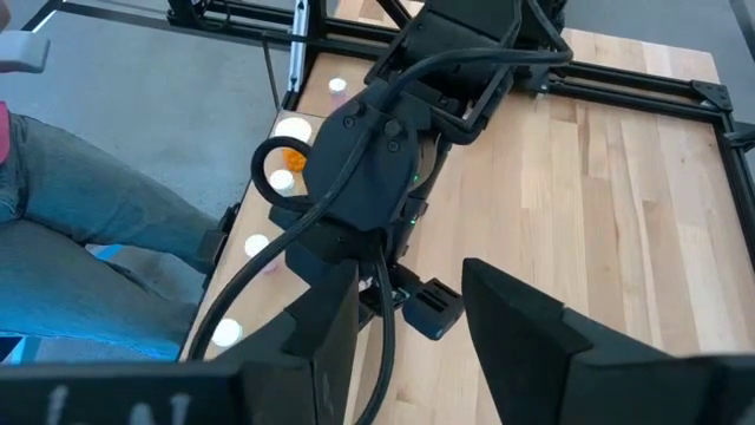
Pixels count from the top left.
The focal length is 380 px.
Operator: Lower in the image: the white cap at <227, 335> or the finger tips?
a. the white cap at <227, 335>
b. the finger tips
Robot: a
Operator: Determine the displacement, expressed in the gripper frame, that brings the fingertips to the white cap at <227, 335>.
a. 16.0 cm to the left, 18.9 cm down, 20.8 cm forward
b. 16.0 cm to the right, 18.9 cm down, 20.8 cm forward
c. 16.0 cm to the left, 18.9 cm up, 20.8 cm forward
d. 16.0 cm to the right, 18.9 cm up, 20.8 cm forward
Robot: a
